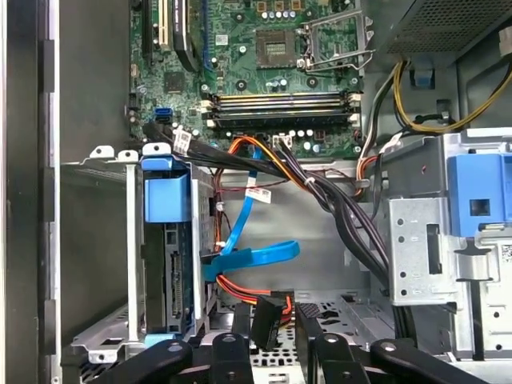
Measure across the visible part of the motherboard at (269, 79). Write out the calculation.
True size ≈ 24.5 cm
Opposite edges: (130, 79), (361, 79)
Size in pixels = 361 - 130 = 231 px
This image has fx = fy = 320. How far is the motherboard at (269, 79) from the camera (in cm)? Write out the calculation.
Distance = focal length · true size / size in pixels = 320 · 24.5 / 231 = 33.9 cm
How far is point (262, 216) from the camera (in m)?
0.347
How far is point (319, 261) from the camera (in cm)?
34.1
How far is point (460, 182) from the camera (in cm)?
17.3
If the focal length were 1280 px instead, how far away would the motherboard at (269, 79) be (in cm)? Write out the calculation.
Distance = focal length · true size / size in pixels = 1280 · 24.5 / 231 = 135.8 cm
